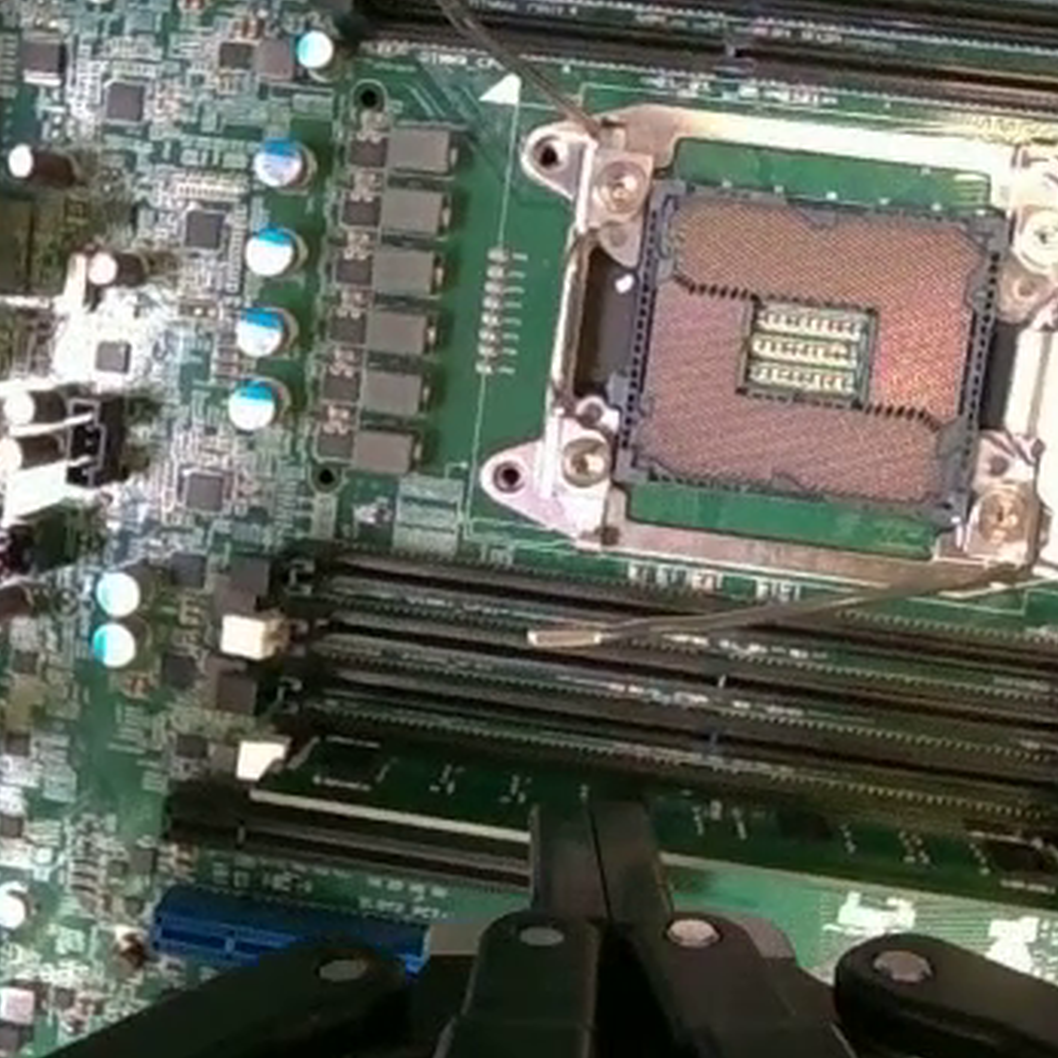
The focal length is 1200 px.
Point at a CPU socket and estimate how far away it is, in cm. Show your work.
Position in the image: (812, 382)
Edges: (792, 568), (841, 125)
Apparent span = √((841 − 792)² + (568 − 125)²) = 446 px
Real span ≈ 7.5 cm
Distance from the camera = focal length × real span / apparent span = 1200 × 7.5 / 446 = 20.2 cm
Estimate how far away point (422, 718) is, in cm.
21.4
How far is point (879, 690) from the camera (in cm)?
20.3
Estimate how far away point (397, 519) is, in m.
0.21
